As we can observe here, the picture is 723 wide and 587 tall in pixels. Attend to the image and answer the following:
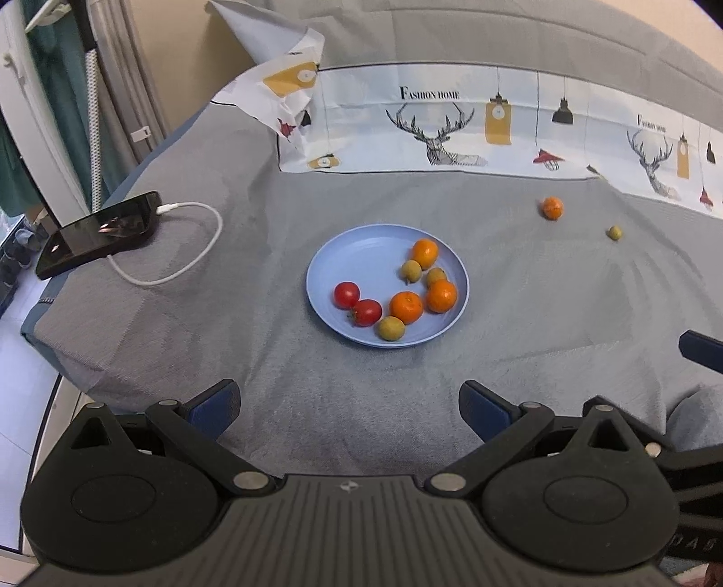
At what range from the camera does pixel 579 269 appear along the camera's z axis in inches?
16.49

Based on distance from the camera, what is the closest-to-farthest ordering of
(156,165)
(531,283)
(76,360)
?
(76,360) < (156,165) < (531,283)

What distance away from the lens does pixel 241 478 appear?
0.199 feet

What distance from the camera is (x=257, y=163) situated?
450 millimetres

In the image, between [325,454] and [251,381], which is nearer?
[325,454]

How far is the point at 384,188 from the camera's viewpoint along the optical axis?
0.559 m

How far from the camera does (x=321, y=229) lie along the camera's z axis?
1.636ft

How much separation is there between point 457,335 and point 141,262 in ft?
1.115

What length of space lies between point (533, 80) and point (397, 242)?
1.718ft

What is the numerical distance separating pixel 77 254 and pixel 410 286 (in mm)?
384

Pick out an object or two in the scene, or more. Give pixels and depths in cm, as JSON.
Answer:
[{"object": "loose orange tangerine", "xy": [552, 208], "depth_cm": 47.4}]

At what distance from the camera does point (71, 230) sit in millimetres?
273

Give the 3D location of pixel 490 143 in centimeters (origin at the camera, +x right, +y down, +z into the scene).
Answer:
(30.2, -34.9, 63.8)

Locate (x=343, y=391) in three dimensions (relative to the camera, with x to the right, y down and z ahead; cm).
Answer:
(-0.9, 9.2, 33.8)

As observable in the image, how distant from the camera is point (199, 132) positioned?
0.415 m

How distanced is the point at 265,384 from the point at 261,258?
0.182m

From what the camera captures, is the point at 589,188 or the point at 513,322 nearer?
the point at 513,322

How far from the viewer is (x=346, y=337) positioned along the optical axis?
14.75 inches
